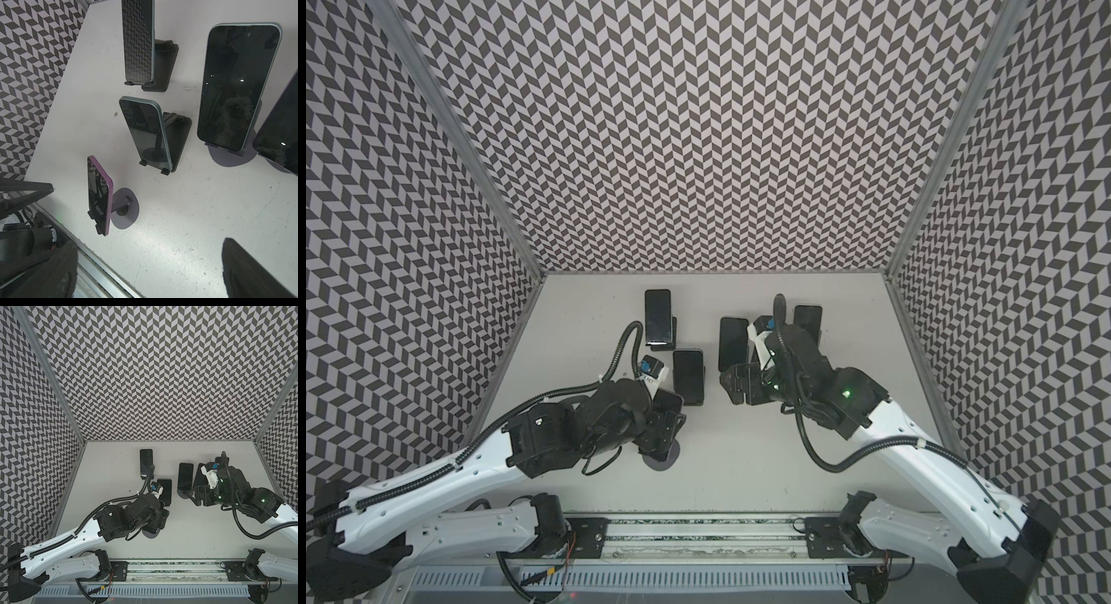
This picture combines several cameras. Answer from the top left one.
Input: Which is nearer to us in this shot, the round-based phone stand located at x=125, y=209 or the surface at x=21, y=139?
Output: The round-based phone stand located at x=125, y=209
Input: Is it the surface at x=253, y=31 or the surface at x=28, y=76 that's closer to the camera?
Output: The surface at x=253, y=31
Input: Find which of the surface at x=222, y=25 and the surface at x=124, y=257 lies farther from the camera.
Output: The surface at x=124, y=257
Input: How far does the surface at x=212, y=45 lie from the point of view of this shot? Report lengths in millimeters. No need to be exact. Don't use digits.
Output: One hundred ninety-five millimetres
Input: I need the actual distance from the round-based phone stand located at x=125, y=209 to the surface at x=21, y=139, not the on-screen one. Report lengths in millimeters. No need to be exact. Don't use digits.
Output: Four hundred seventy-seven millimetres
Input: camera to the surface at x=5, y=162 distance pls
Report lengths in millimeters. No need to be exact. Don't use digits.
Output: Five hundred fifty-five millimetres
